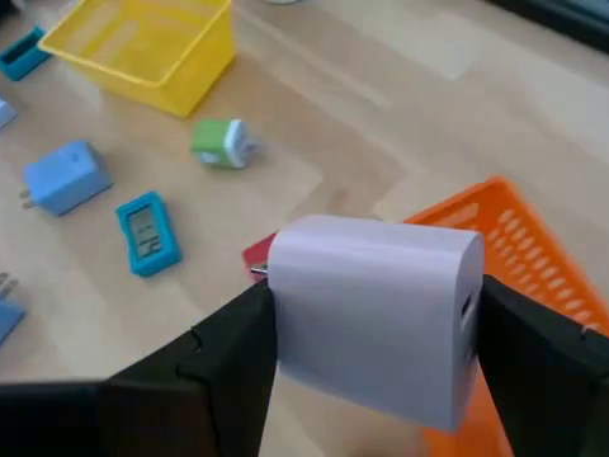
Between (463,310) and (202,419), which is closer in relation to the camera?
(202,419)

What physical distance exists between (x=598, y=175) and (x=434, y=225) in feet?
0.473

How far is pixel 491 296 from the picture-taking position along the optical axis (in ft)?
0.291

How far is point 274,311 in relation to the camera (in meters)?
0.094

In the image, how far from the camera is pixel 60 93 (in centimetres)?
45.1

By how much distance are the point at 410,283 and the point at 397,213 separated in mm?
232

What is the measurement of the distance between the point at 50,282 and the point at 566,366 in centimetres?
37.7

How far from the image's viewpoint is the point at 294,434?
0.256 meters

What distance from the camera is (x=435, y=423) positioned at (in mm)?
87

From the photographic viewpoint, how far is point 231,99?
394 mm

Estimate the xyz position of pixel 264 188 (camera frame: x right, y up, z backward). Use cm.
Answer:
(-3.2, 3.3, -34.2)

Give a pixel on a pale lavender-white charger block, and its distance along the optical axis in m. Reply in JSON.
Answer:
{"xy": [374, 312], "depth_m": 0.085}

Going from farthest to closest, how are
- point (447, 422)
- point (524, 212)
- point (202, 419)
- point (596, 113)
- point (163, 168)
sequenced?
point (163, 168) → point (596, 113) → point (524, 212) → point (447, 422) → point (202, 419)

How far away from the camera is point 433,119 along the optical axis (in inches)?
13.18

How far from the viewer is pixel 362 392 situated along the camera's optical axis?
0.094 metres

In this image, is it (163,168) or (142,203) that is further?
(163,168)

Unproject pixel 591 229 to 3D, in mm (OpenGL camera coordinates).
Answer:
(198, 0, -266)

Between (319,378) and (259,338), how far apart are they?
0.024 meters
